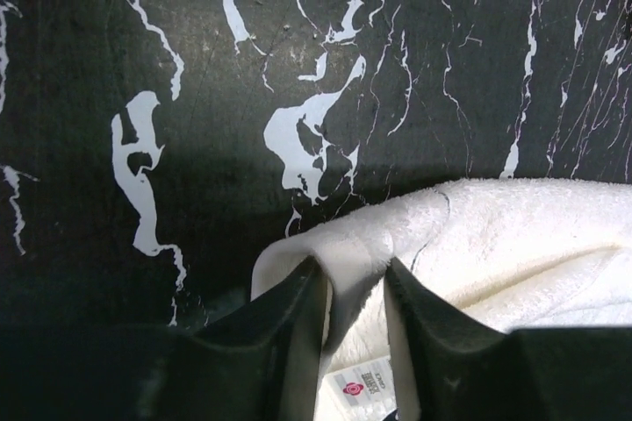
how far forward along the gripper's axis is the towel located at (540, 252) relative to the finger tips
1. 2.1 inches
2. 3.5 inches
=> 1
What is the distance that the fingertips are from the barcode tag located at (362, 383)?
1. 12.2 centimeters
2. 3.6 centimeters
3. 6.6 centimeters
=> 3
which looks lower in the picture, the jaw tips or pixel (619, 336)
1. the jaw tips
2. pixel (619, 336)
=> 2
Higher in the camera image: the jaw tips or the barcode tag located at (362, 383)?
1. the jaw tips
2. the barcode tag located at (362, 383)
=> 1
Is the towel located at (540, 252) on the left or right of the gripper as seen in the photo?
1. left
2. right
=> 2
